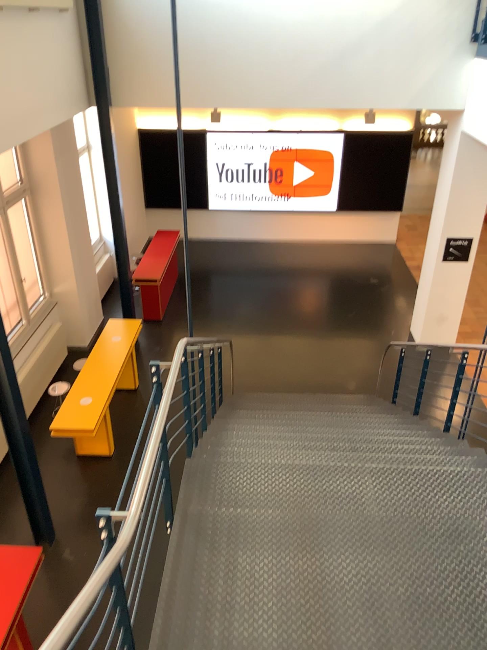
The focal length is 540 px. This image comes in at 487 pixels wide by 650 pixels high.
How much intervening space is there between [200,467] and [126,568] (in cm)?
128

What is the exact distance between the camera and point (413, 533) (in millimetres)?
2934

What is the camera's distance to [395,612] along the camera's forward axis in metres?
2.55

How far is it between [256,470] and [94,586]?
2.17 metres

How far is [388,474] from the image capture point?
3328mm

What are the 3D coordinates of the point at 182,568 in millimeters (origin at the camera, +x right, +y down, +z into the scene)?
(-306, 1282, 2752)

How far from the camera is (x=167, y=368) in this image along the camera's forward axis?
8.54ft

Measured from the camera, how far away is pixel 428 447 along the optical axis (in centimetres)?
403

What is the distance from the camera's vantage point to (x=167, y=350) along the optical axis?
2.70m

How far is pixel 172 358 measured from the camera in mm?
2643

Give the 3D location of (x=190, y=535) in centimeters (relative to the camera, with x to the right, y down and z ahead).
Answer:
(-28, 118, 293)

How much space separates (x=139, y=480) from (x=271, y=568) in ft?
3.61

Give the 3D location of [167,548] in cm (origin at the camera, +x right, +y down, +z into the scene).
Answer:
(-39, 121, 282)

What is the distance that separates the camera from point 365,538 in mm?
2906

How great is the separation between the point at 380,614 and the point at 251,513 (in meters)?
0.85

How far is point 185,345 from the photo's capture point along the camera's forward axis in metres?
2.84
